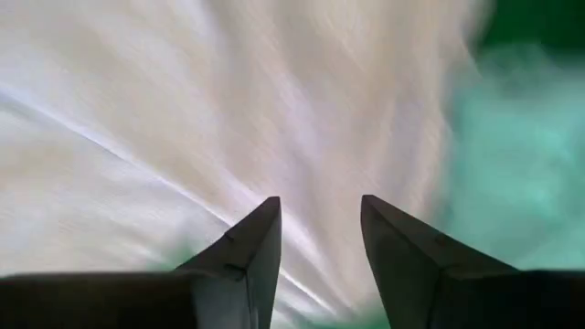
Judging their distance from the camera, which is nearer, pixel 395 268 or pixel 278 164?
pixel 395 268

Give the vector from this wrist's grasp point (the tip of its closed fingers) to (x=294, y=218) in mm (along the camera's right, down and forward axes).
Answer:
(-9, 21, 113)

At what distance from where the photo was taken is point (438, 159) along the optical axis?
0.23 metres

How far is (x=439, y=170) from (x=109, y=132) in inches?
9.59

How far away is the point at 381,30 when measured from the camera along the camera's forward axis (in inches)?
8.55

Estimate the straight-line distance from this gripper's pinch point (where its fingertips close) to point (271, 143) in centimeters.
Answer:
11.3

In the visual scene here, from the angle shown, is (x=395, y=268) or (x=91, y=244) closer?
(x=395, y=268)

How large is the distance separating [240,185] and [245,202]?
0.01 meters

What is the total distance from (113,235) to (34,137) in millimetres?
80

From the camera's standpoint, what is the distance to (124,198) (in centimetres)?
20.1

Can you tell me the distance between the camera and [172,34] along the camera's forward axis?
0.19 m

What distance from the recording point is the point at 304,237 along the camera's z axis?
0.737ft

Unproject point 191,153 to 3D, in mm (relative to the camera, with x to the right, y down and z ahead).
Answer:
(-70, -8, 205)

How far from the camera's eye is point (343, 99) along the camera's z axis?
21.9 cm

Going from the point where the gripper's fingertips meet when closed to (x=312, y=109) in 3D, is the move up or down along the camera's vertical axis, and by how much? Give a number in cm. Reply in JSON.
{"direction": "up", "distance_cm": 6.0}

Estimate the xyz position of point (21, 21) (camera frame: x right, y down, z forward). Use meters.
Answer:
(-0.165, -0.088, 0.179)

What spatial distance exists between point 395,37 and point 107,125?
212 millimetres

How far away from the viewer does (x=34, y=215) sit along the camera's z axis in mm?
194

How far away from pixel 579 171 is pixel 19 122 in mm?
424

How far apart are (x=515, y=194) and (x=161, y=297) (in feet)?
0.96

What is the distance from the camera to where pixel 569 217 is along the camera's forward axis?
25.4cm

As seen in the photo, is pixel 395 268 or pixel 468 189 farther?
pixel 468 189

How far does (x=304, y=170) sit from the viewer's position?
0.721ft

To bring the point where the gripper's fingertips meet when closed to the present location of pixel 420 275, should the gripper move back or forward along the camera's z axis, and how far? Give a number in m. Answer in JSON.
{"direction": "back", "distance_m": 0.043}

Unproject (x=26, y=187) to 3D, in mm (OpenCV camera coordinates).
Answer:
(-174, 14, 192)
